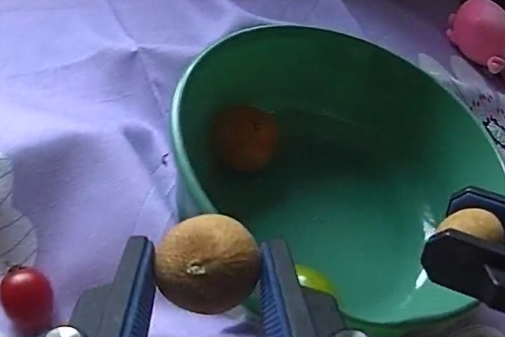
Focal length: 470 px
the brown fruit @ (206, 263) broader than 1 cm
yes
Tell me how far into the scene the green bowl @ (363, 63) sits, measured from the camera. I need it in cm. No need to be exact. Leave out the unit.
31
